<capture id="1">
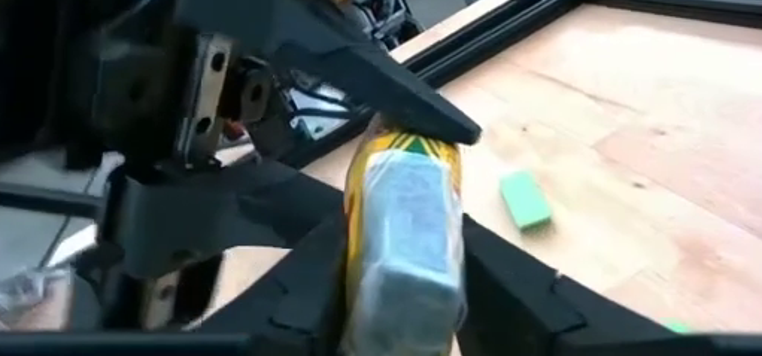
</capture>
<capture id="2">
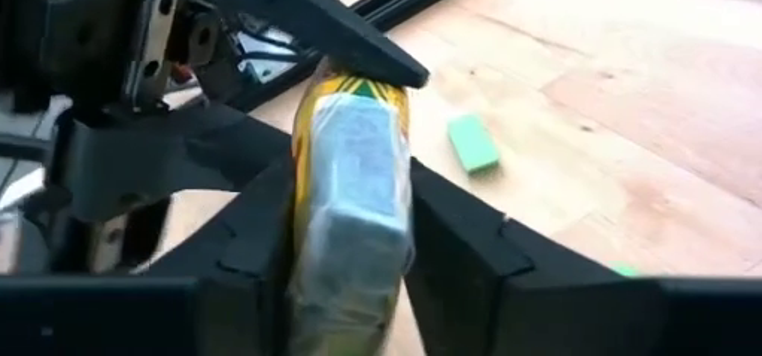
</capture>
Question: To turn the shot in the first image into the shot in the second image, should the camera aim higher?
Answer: no

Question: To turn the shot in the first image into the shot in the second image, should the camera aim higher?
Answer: no

